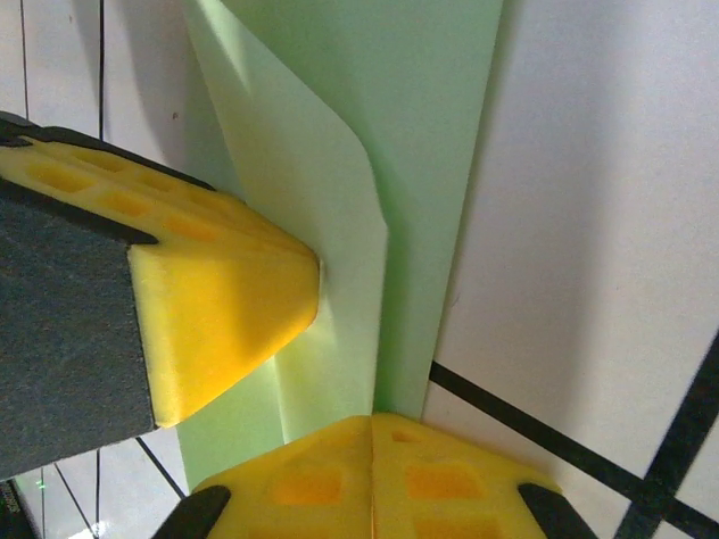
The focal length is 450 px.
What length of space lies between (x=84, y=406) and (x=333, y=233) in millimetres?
55

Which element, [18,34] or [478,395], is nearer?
[478,395]

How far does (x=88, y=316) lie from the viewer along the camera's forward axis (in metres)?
0.071

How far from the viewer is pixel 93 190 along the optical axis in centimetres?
8.4

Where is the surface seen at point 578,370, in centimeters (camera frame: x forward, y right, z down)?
(6.7, 3.3, 1.5)

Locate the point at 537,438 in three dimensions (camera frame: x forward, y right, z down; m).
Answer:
(0.072, 0.029, 0.027)

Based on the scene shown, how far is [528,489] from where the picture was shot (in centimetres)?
6.1

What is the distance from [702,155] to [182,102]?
127mm

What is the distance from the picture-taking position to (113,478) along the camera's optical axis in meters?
0.213

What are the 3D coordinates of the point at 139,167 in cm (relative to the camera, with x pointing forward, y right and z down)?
(10.5, -5.1, -2.4)

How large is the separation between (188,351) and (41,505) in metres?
0.358

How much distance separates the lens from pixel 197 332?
78 mm

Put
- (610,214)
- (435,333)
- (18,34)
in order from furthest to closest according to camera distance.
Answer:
(18,34) → (435,333) → (610,214)

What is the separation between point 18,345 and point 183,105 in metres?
0.086

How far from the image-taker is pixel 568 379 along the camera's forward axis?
2.67 inches

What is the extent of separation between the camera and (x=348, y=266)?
0.301 feet

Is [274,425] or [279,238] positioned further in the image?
[274,425]

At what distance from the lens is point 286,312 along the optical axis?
0.304 feet

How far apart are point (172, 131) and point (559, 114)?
115 mm

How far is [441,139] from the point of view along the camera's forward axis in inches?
3.05

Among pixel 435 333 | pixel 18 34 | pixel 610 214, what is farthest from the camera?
pixel 18 34

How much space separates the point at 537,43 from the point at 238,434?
0.120m

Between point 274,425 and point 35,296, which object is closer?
point 35,296
